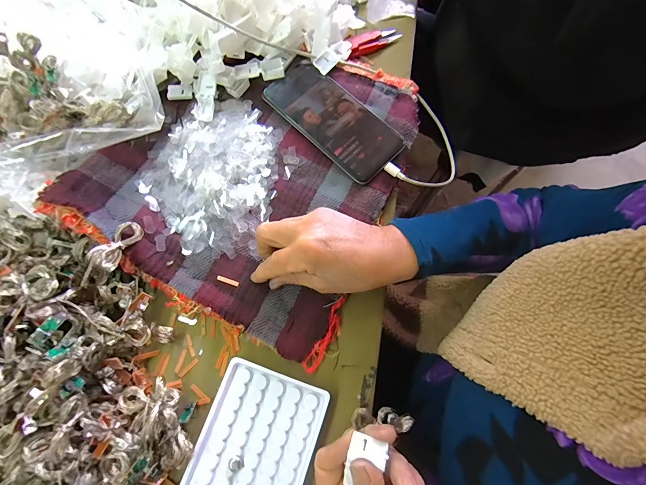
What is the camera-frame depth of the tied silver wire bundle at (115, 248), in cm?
28.4
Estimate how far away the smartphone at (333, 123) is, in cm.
35.9
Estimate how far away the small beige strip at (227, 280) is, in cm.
30.8
